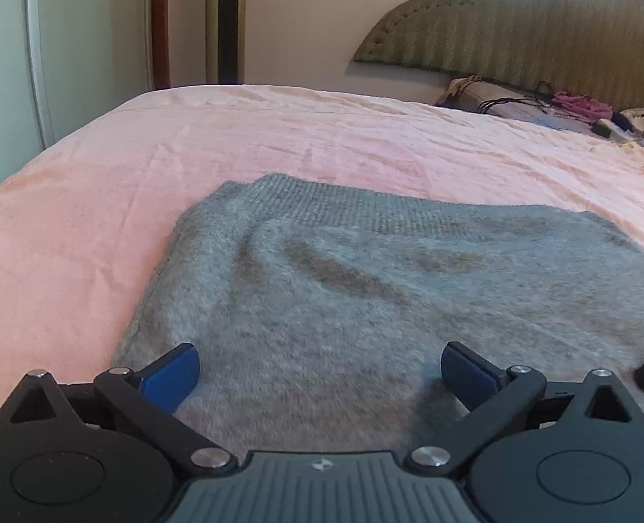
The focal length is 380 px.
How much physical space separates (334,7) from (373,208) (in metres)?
1.232

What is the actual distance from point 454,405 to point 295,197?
0.619 ft

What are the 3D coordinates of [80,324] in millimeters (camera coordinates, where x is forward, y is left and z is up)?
(175, 134, -35)

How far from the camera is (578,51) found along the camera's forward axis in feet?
3.711

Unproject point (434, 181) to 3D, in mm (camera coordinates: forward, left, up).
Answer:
(356, -111, 80)

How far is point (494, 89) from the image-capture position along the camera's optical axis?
3.568 feet

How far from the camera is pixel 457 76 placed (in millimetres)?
1279

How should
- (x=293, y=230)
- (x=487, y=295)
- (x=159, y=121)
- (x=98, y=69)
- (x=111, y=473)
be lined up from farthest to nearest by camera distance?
(x=98, y=69), (x=159, y=121), (x=293, y=230), (x=487, y=295), (x=111, y=473)

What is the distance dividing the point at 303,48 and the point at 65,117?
2.888 ft

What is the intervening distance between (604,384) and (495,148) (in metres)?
0.455

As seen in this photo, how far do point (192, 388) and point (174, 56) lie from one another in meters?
1.485

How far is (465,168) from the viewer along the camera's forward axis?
1.296 ft

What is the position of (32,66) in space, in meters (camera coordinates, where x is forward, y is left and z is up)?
(0.527, 0.605, 0.405)

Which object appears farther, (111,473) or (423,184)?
(423,184)

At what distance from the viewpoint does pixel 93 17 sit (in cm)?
73.4

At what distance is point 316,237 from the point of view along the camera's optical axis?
0.232 m

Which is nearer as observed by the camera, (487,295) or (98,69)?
(487,295)

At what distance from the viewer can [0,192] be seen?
287 mm

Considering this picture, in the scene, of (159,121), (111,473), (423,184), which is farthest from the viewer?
(159,121)

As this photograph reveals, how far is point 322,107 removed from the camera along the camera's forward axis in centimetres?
55.1

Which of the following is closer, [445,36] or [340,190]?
[340,190]

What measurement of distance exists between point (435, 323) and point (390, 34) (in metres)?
1.340

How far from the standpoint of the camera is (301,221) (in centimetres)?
24.9
